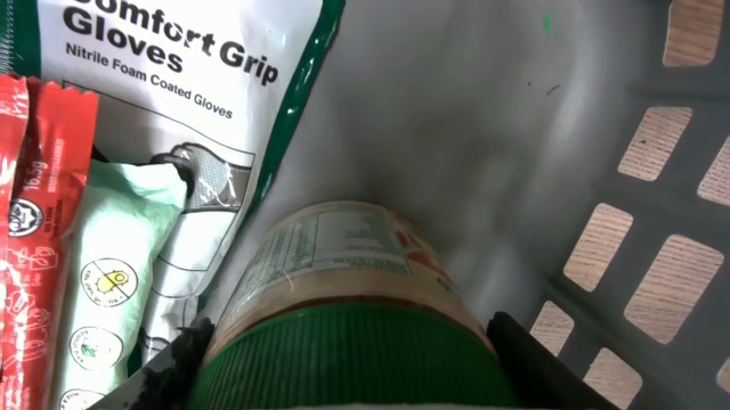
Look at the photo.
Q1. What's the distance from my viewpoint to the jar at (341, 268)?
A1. 0.080 m

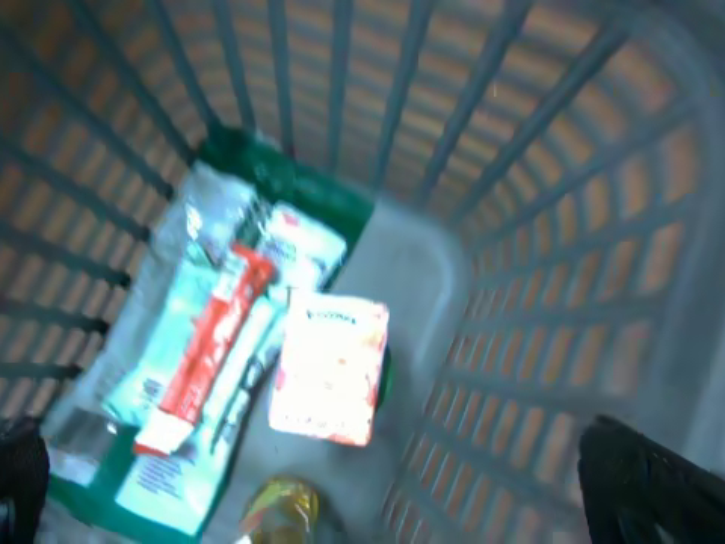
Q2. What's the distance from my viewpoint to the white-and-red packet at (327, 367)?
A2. 0.246 m

